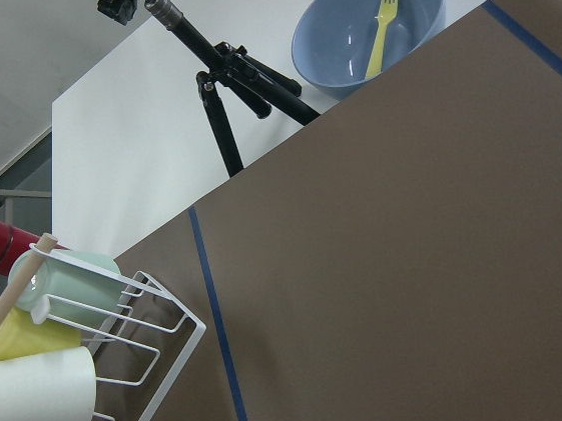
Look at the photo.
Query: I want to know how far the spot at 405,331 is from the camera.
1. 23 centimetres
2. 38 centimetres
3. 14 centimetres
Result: 2. 38 centimetres
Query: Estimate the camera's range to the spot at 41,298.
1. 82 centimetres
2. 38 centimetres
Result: 2. 38 centimetres
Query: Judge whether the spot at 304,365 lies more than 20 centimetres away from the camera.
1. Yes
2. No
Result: 1. Yes
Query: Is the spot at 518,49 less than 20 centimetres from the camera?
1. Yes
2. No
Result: 2. No
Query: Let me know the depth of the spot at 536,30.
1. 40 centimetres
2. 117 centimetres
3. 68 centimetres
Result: 1. 40 centimetres
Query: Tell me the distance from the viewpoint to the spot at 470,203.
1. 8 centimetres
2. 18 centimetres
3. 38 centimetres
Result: 3. 38 centimetres
